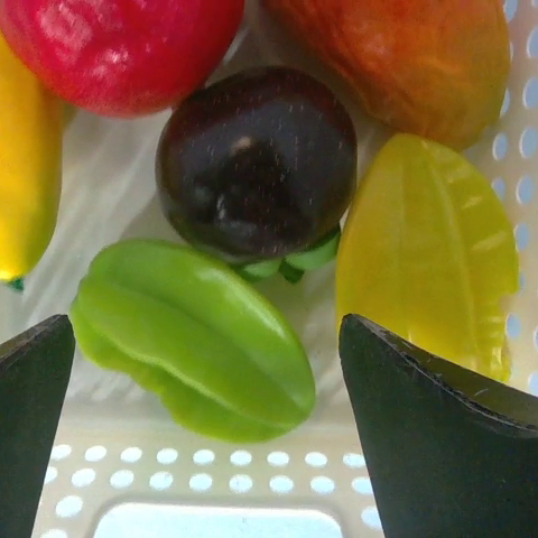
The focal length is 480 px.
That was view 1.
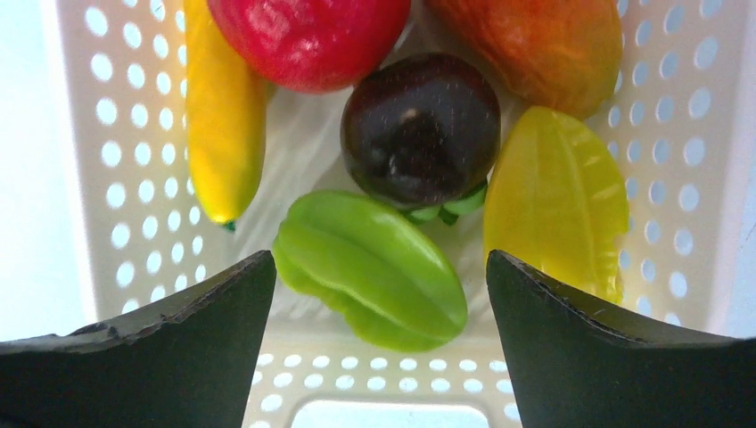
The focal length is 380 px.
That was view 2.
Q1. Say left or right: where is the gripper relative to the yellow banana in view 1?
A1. right

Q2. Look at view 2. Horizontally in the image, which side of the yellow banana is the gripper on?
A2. right

